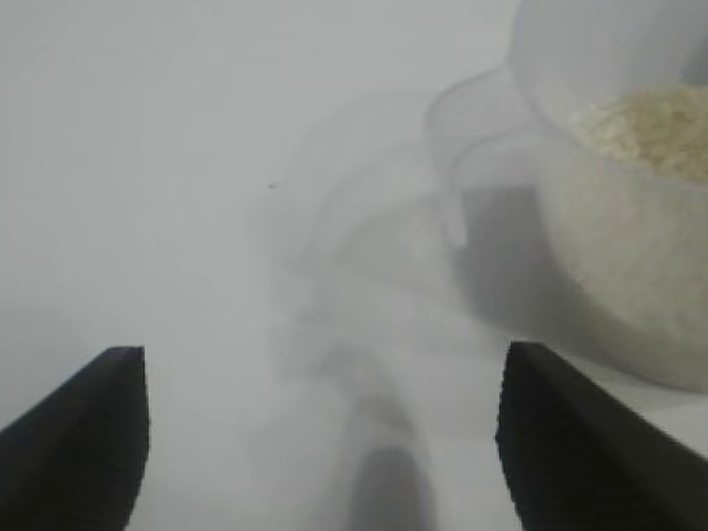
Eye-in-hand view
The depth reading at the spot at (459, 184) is 0.23 metres.
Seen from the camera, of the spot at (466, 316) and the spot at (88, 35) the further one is the spot at (88, 35).
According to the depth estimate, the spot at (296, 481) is 0.19 metres from the camera.
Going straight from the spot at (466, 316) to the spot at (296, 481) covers 0.06 metres.
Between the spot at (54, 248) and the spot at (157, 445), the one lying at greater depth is the spot at (54, 248).
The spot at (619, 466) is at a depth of 0.08 metres.
